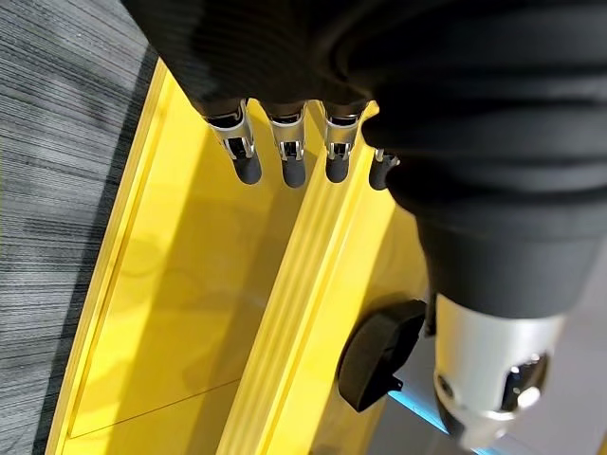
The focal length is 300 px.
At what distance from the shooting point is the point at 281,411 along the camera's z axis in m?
0.273

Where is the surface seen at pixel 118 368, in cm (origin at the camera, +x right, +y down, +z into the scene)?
(-36.0, 23.1, 55.3)

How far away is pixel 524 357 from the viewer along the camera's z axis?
6.3 cm

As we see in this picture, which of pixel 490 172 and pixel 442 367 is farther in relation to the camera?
pixel 442 367

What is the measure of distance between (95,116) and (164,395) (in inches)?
23.85

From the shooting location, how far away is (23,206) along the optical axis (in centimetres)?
53.5

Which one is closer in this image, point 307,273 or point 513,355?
point 513,355

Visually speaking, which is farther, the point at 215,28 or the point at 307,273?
the point at 307,273

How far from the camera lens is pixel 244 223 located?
2.257ft

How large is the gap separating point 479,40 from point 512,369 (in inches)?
2.52

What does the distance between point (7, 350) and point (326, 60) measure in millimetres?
837

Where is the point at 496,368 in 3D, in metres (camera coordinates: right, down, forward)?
(0.041, 0.027, 0.065)

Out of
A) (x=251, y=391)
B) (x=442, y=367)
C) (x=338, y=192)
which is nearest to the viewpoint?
(x=442, y=367)

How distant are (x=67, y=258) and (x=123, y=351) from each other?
24.3cm

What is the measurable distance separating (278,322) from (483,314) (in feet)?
0.748

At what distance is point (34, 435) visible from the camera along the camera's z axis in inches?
26.53

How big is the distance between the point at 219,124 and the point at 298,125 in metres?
0.039

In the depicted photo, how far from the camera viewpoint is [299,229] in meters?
0.269

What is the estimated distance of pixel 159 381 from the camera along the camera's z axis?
64.4 centimetres

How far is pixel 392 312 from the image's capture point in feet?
1.206

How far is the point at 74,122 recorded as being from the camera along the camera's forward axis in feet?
1.819

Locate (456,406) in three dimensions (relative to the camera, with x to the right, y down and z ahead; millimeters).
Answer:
(37, 41, 75)

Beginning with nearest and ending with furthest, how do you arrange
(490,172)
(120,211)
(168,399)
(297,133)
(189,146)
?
(490,172), (297,133), (120,211), (189,146), (168,399)
